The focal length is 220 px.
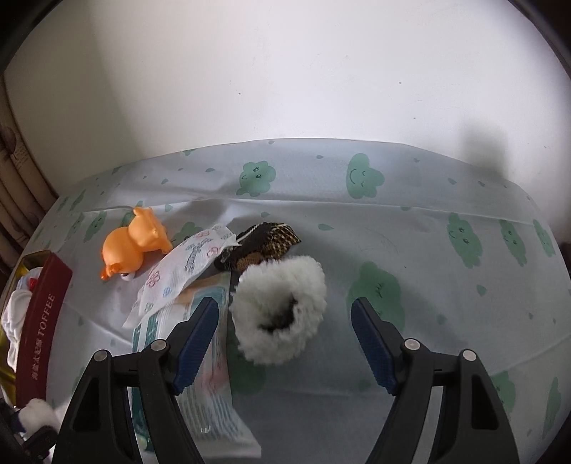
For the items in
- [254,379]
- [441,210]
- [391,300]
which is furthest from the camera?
[441,210]

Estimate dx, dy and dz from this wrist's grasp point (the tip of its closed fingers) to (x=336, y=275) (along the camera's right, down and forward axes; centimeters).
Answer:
(3.8, -1.2, 3.3)

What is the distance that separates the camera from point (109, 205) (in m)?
0.280

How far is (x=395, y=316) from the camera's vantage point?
5.32 inches

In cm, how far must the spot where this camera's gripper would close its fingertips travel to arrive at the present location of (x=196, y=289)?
6.6

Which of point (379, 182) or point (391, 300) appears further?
point (379, 182)

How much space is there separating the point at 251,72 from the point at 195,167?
15.5 cm

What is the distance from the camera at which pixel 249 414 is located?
106 millimetres

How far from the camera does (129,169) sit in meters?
0.339

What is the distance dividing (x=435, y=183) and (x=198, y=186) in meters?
0.292

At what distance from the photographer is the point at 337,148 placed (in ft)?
0.839

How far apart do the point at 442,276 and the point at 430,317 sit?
0.040 m

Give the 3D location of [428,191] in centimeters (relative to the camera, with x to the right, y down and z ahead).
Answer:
(16.1, -5.7, 20.3)

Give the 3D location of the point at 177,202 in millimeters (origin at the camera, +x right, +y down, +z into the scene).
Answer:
(-132, -50, 246)

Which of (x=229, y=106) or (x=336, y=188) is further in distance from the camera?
(x=229, y=106)

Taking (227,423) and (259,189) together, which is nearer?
(227,423)

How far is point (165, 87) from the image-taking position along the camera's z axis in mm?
231

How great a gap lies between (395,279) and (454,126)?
23.4 centimetres

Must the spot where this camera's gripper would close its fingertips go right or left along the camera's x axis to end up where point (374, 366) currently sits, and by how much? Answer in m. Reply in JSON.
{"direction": "right", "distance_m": 0.036}

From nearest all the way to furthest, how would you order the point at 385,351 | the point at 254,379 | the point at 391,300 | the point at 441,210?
the point at 385,351 < the point at 254,379 < the point at 391,300 < the point at 441,210

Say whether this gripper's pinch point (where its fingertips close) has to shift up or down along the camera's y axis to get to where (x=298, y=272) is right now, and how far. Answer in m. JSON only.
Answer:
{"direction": "up", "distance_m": 0.022}

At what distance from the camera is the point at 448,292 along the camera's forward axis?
137mm

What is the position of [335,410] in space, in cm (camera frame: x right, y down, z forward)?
(3.1, 10.2, 10.3)

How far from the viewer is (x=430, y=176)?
21.4 cm

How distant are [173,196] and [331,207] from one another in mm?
197

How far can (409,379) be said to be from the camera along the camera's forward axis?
0.171 feet

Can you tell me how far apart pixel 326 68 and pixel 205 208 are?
0.217m
